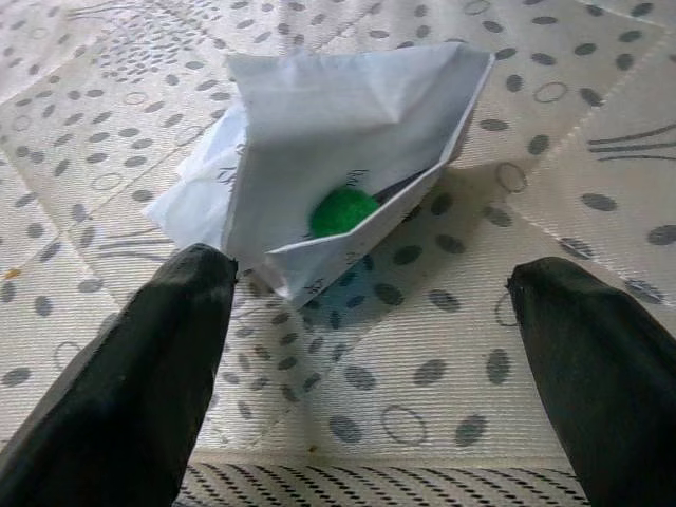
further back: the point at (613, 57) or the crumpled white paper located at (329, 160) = the point at (613, 57)
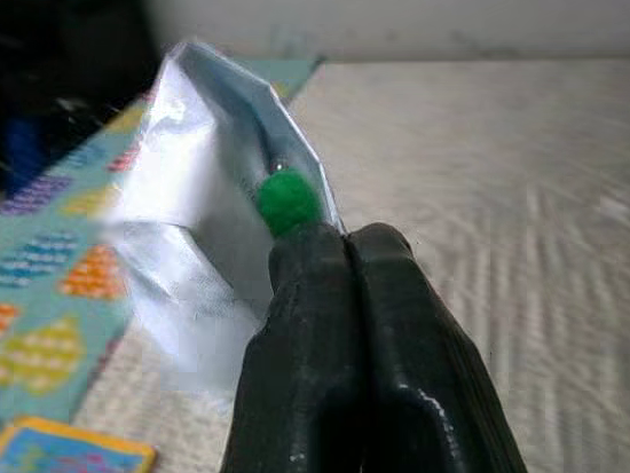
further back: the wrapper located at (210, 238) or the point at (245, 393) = the wrapper located at (210, 238)
